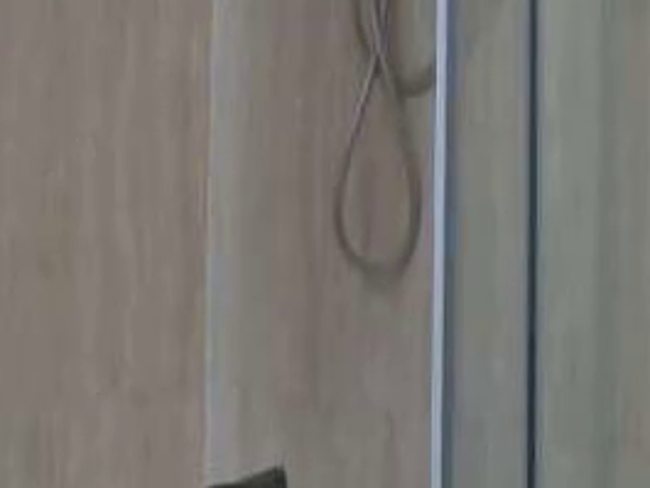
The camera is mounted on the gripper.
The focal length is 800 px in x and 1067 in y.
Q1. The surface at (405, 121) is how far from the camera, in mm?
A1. The surface at (405, 121) sits about 1152 mm away.

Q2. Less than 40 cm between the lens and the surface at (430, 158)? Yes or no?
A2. no

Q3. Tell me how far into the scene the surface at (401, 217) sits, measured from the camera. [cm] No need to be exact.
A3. About 115 cm.

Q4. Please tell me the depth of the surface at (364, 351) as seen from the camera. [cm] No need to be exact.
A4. I'd estimate 119 cm.

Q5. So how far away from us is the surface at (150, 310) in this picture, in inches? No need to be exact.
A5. Its depth is about 54 in.

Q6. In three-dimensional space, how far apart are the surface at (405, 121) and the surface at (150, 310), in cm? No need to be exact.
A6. It comes to 50 cm.

